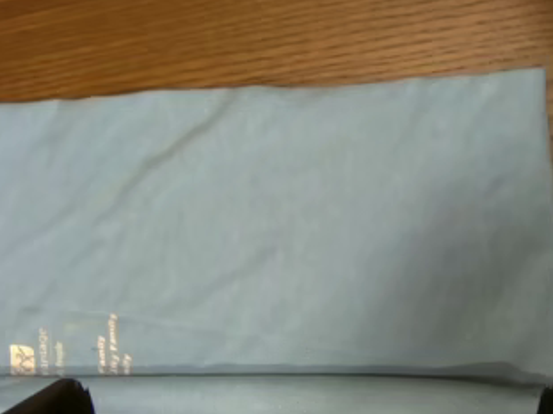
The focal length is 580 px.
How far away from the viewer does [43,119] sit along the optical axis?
354 millimetres

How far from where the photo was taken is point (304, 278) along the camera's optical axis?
307mm

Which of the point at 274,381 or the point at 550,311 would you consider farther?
the point at 274,381

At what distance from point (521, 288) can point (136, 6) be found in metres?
0.259

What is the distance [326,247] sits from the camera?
303mm

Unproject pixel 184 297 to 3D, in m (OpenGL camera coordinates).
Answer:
(-0.051, -0.051, -0.329)

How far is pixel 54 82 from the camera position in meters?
0.351

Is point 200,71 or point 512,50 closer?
point 512,50

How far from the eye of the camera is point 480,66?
277mm

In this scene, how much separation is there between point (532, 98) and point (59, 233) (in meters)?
0.274

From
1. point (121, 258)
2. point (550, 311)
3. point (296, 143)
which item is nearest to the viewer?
point (550, 311)

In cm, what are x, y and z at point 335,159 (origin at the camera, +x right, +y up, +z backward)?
(3.1, 2.5, -30.0)

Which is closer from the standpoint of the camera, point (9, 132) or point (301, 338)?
point (301, 338)

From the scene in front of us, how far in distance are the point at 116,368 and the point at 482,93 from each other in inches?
10.01

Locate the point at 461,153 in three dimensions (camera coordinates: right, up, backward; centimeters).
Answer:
(9.2, 2.6, -28.1)

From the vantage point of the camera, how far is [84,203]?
0.346 metres

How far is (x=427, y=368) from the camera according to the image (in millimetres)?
289

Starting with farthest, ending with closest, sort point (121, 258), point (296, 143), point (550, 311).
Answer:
point (121, 258) > point (296, 143) > point (550, 311)

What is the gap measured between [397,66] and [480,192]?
0.250 ft

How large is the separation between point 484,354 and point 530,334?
0.024 meters

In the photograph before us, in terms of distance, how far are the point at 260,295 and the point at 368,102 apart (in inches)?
4.65

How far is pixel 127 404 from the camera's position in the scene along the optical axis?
0.341 meters

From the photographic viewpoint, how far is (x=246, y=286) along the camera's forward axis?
317 mm
